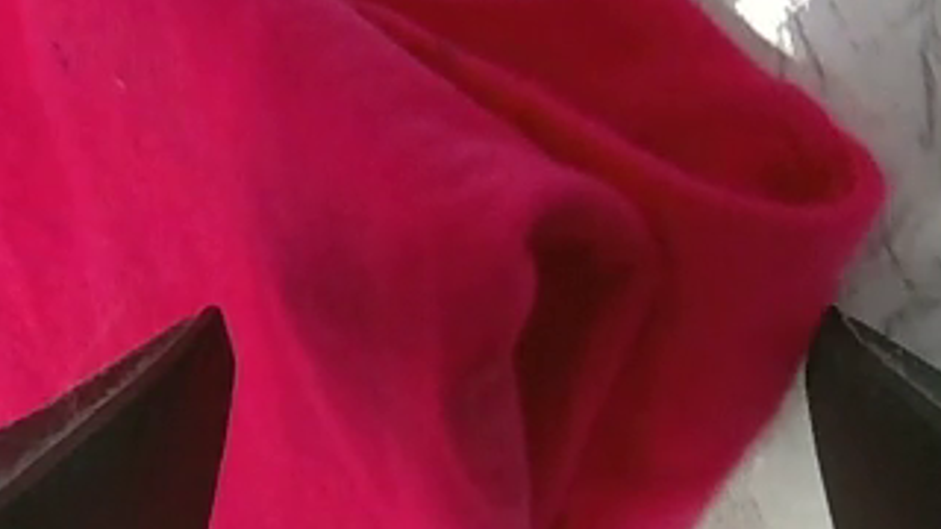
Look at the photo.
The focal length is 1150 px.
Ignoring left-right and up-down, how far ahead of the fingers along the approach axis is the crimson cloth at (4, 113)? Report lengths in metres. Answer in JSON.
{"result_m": 0.050}
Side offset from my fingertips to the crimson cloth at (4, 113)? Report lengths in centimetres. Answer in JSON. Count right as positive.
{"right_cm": -8.4}
